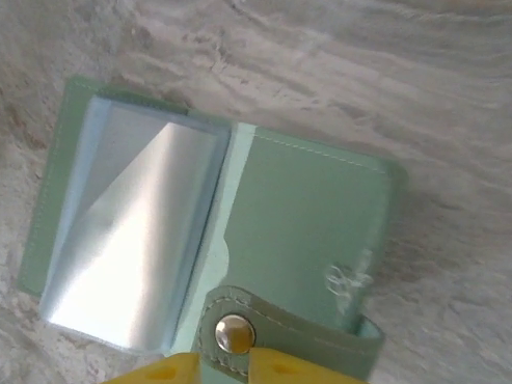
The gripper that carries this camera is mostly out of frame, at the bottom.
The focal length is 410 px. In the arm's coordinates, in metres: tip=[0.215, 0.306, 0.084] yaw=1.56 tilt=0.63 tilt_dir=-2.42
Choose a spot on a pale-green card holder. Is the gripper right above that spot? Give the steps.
Pale-green card holder: at (289, 254)
Spot straight below the gripper: (225, 369)
Offset right in the picture ≈ -0.002 m
Offset up in the picture ≈ 0.021 m
Picture right, in the arm's axes = (cos(yaw), sin(yaw)) = (cos(1.56), sin(1.56)) = (0.011, 1.000)
Picture up, in the arm's axes = (-sin(yaw), cos(yaw)) = (-1.000, 0.011)
Move = offset right × picture right + offset up × picture up = -0.002 × (0.011, 1.000) + 0.021 × (-1.000, 0.011) = (-0.021, -0.002) m
Target = tip + move = (0.215, 0.306) + (-0.021, -0.002) = (0.194, 0.304) m
Length of the move = √((-0.021)² + (-0.002)²) = 0.021 m
Lined up (within 0.02 m)? 0.021 ≥ 0.02, so no
